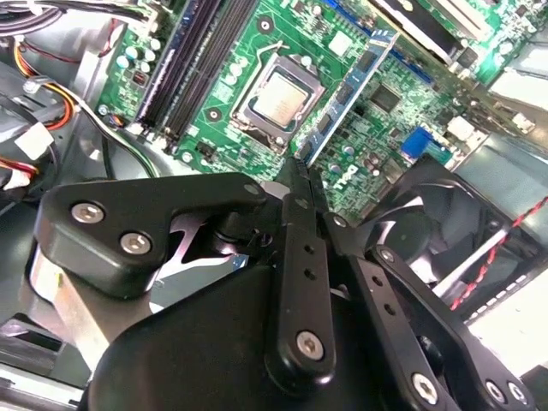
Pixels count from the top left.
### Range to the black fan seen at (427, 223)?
That's 198 millimetres.

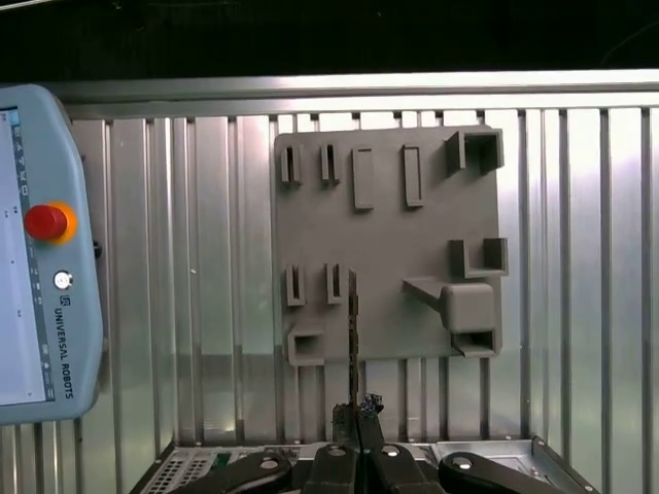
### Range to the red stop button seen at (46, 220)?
That's 328 millimetres.

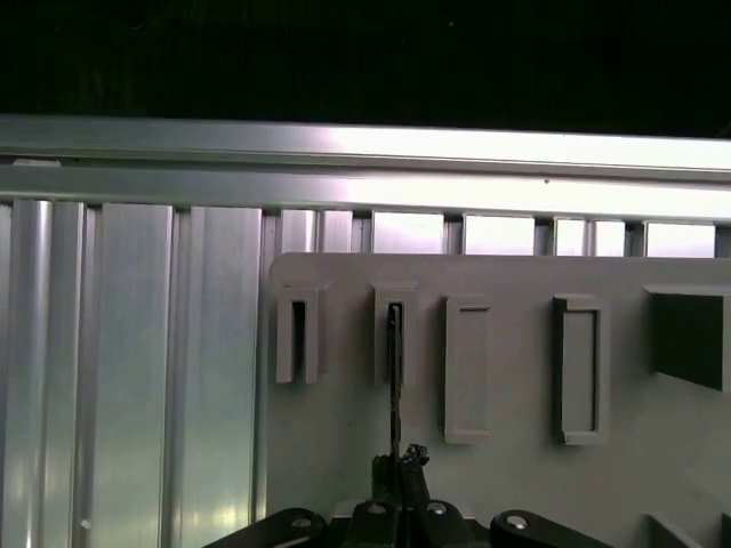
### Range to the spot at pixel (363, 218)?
That's 197 millimetres.

